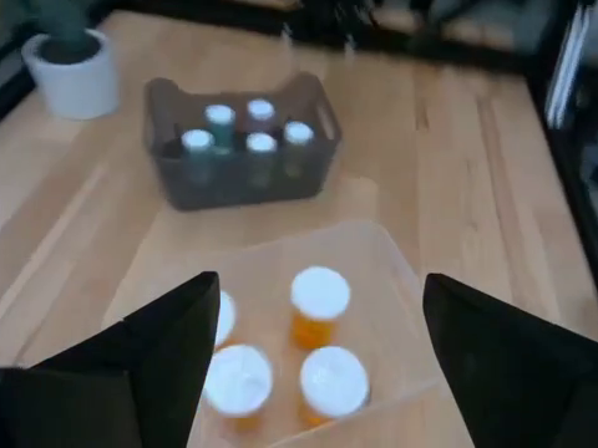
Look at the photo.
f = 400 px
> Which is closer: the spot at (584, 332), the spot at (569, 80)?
The spot at (584, 332).
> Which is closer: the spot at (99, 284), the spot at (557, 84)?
The spot at (99, 284).
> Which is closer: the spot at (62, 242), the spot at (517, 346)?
The spot at (517, 346).
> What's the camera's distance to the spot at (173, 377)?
Around 7.6 centimeters.
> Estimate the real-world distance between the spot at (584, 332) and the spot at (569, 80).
Around 38.2 centimeters.
